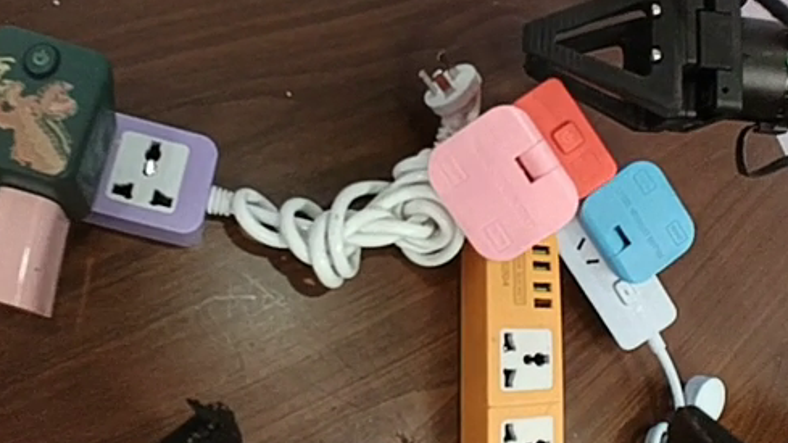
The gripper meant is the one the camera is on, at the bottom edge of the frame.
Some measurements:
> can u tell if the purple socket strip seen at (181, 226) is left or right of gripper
Left.
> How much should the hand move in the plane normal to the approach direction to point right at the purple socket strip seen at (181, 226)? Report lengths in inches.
4.8 in left, then 1.2 in down.
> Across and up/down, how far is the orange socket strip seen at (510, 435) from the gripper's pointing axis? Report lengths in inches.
1.2 in right, then 5.8 in down.
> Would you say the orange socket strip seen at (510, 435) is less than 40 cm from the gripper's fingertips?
Yep.
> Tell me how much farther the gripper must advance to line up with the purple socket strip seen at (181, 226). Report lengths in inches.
4.9 in.
